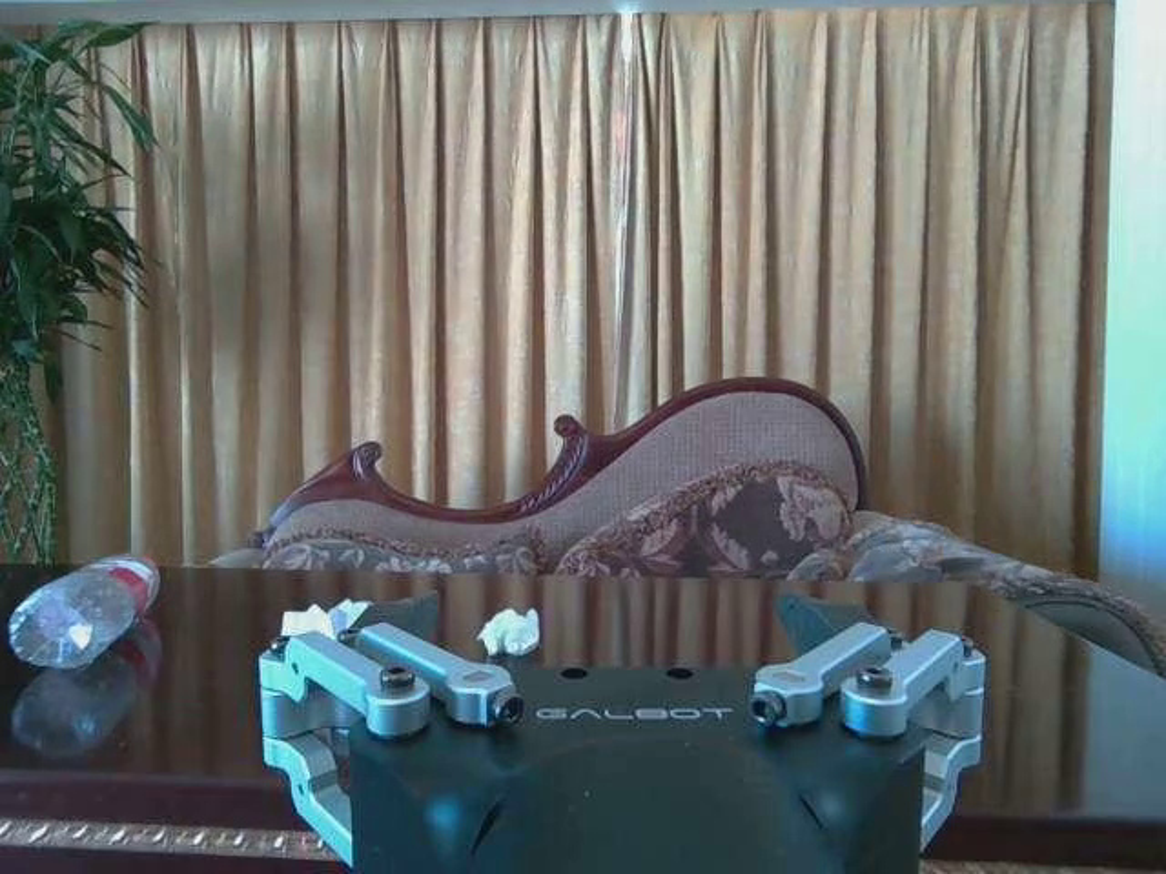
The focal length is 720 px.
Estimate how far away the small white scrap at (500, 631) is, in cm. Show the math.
Actual size ≈ 4.4 cm
Edge pixels: (479, 633), (538, 630)
Size in the image = √((538 − 479)² + (633 − 630)²) = 59 px
Distance = focal length × actual size ÷ size in the image = 720 × 4.4 ÷ 59 = 53.7 cm
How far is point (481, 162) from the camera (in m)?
2.48
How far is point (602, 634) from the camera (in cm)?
58.4
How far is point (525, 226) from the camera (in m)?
2.48
